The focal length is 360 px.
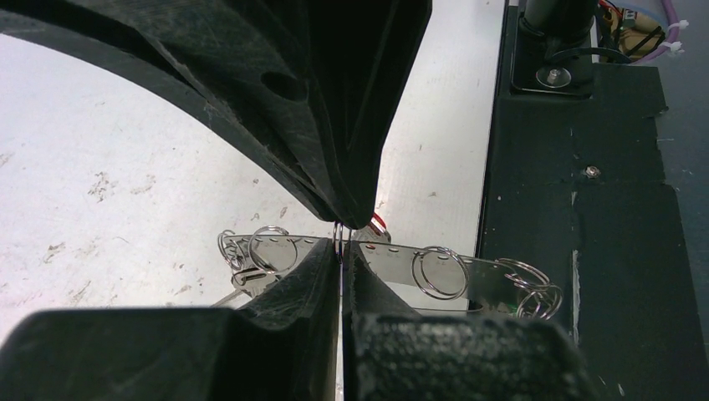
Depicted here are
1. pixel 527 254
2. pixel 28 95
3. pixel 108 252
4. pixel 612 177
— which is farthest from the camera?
pixel 28 95

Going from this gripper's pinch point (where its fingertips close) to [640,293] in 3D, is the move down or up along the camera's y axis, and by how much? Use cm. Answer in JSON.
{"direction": "down", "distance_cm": 4.2}

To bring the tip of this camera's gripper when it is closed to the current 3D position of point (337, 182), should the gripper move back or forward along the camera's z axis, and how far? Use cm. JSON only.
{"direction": "back", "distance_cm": 5.0}

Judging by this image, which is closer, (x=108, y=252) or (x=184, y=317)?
(x=184, y=317)

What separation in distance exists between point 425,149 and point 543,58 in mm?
157

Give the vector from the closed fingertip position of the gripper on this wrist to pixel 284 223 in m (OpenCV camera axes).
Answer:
(-0.051, -0.002, 0.151)

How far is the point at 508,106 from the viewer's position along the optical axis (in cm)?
33.2

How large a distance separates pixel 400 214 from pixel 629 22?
32.8 centimetres

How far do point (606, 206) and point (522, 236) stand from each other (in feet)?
0.23

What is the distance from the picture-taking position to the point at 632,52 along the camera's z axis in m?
0.35

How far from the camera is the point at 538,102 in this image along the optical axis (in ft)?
1.08

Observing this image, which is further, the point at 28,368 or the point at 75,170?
the point at 75,170

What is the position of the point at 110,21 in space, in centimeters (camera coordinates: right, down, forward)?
(-4.0, -3.0, 5.8)

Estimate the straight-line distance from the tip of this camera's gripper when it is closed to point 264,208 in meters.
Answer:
0.18

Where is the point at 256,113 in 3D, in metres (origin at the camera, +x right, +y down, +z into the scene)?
(-0.020, -0.019, 0.074)

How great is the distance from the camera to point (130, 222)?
0.32 meters

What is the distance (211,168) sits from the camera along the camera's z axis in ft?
1.12

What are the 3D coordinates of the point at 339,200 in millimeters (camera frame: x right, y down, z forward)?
(-4, -1, 107)

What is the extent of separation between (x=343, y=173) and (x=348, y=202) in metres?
0.01

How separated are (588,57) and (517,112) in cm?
9.6

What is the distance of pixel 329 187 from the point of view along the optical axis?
0.328 ft

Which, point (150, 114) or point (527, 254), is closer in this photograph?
point (527, 254)

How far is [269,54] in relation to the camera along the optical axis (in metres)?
0.05

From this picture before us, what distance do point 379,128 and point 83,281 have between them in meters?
0.31

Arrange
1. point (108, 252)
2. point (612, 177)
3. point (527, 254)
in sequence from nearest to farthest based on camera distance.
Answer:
point (527, 254)
point (612, 177)
point (108, 252)

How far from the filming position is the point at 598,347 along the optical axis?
8.78 inches

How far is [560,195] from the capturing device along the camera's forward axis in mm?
280
